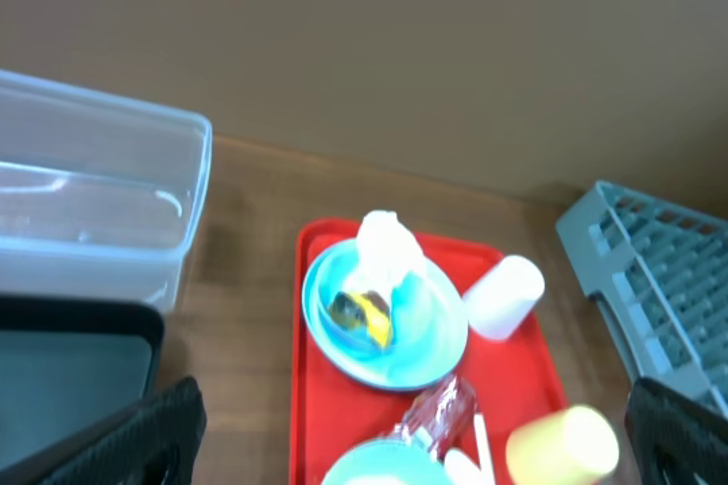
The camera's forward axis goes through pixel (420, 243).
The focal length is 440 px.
Prompt: Using camera axes x right, y up, z backward, what displacement in centimetres would take the gripper's fingertips to the white tissue?
Response: (-2.8, 2.8, -33.8)

